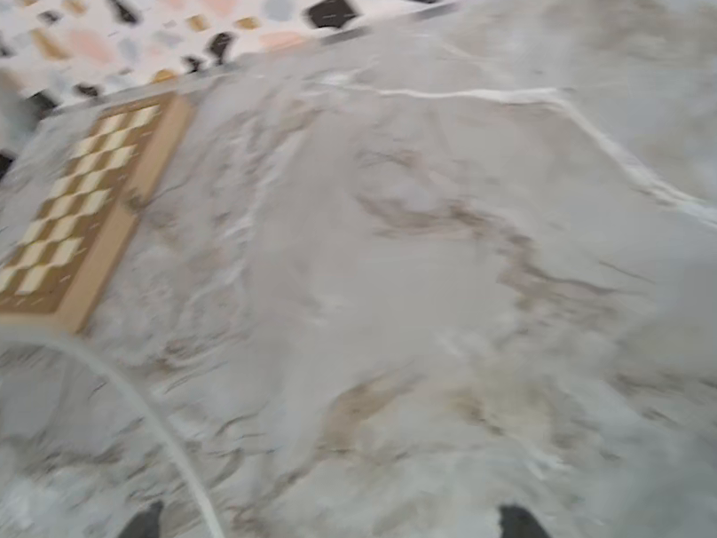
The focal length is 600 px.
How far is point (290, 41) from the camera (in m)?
0.639
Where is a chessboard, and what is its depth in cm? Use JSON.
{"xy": [51, 280], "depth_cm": 50.5}
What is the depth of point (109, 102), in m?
0.788
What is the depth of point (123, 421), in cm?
41.0
